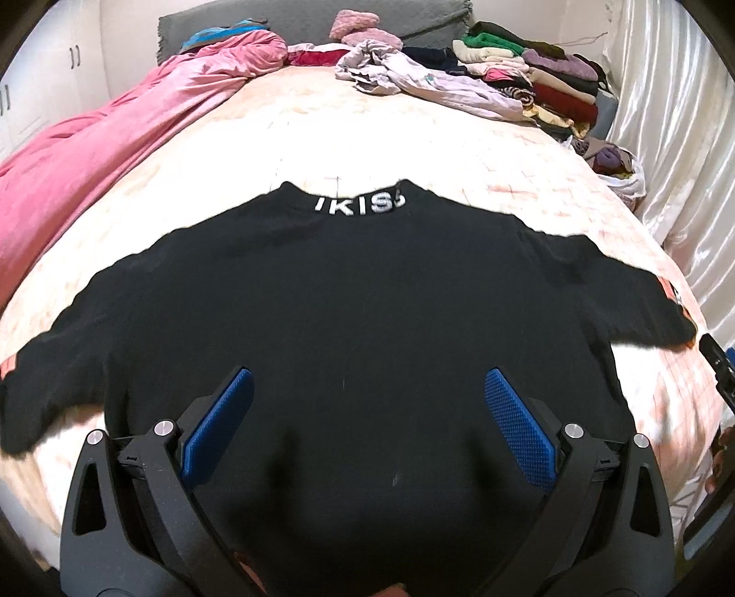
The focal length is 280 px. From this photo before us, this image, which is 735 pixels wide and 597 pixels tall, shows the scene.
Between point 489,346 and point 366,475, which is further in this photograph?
point 489,346

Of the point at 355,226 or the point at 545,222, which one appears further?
the point at 545,222

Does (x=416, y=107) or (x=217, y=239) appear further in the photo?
(x=416, y=107)

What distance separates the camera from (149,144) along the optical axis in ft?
1.387

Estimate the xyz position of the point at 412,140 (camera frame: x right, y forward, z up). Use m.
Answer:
(0.077, 0.423, 0.256)

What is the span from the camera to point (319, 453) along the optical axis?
0.454 feet

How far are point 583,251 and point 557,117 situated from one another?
1.611 metres

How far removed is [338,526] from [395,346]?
120 millimetres

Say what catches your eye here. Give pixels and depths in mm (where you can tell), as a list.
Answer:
- crumpled lilac garment [414, 78]: 682 mm
- bunched pink blanket [114, 138]

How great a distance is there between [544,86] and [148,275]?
1909mm

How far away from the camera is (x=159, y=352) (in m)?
0.159

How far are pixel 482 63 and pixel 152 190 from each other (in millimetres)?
1714

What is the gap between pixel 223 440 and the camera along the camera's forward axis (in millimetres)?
78

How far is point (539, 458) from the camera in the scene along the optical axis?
0.060 metres

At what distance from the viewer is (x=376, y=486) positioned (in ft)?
0.425

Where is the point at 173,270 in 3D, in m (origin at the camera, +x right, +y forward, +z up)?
(-0.165, 0.200, 0.019)

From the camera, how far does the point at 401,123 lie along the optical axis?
0.475 m

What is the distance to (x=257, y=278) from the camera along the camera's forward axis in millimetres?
205
